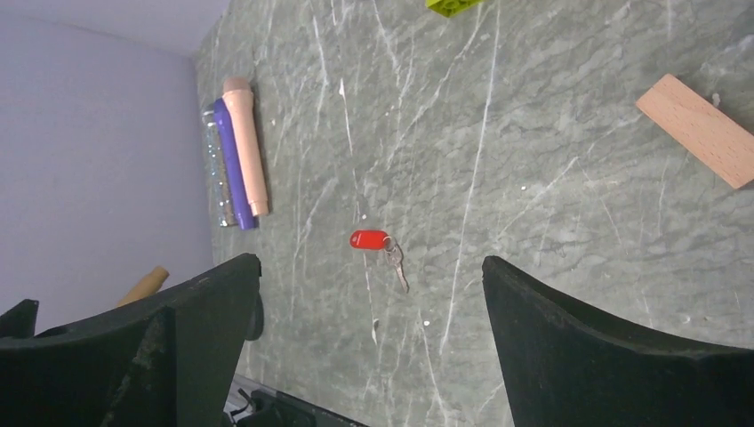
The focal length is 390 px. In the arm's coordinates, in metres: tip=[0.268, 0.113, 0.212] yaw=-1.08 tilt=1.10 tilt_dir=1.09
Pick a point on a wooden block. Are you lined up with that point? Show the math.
Wooden block: pixel (718, 141)
Going straight down, the gripper lands at: (580, 230)
Gap right in the image ≈ 0.078 m
Gap up in the image ≈ 0.056 m
Image right, in the arm's axes = (cos(yaw), sin(yaw)) = (cos(-1.08), sin(-1.08)) = (0.471, -0.882)
Image up, in the arm's axes = (-sin(yaw), cos(yaw)) = (0.882, 0.471)
Move = gap right · image right + gap up · image up = 0.078 · (0.471, -0.882) + 0.056 · (0.882, 0.471) = (0.086, -0.042) m
Goal = tip + move = (0.268, 0.113) + (0.086, -0.042) = (0.354, 0.071) m
Distance to move = √(0.086² + (-0.042)²) = 0.096 m
Lined up (within 0.02 m)? 0.096 ≥ 0.02, so no
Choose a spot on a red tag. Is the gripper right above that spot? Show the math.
Red tag: pixel (367, 239)
Going straight down, the gripper lands at: (580, 230)
Gap right in the image ≈ -0.224 m
Gap up in the image ≈ -0.024 m
Image right, in the arm's axes = (cos(yaw), sin(yaw)) = (cos(-1.08), sin(-1.08)) = (0.471, -0.882)
Image up, in the arm's axes = (-sin(yaw), cos(yaw)) = (0.882, 0.471)
Move = gap right · image right + gap up · image up = -0.224 · (0.471, -0.882) + (-0.024) · (0.882, 0.471) = (-0.127, 0.186) m
Goal = tip + move = (0.268, 0.113) + (-0.127, 0.186) = (0.141, 0.299) m
Distance to move = √((-0.127)² + 0.186²) = 0.225 m
Lined up (within 0.02 m)? 0.225 ≥ 0.02, so no
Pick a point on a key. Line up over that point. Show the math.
Key: pixel (394, 253)
Going straight down, the gripper lands at: (580, 230)
Gap right in the image ≈ -0.195 m
Gap up in the image ≈ -0.039 m
Image right, in the arm's axes = (cos(yaw), sin(yaw)) = (cos(-1.08), sin(-1.08)) = (0.471, -0.882)
Image up, in the arm's axes = (-sin(yaw), cos(yaw)) = (0.882, 0.471)
Move = gap right · image right + gap up · image up = -0.195 · (0.471, -0.882) + (-0.039) · (0.882, 0.471) = (-0.126, 0.154) m
Goal = tip + move = (0.268, 0.113) + (-0.126, 0.154) = (0.142, 0.267) m
Distance to move = √((-0.126)² + 0.154²) = 0.199 m
Already lined up (within 0.02 m)? 0.199 ≥ 0.02, so no
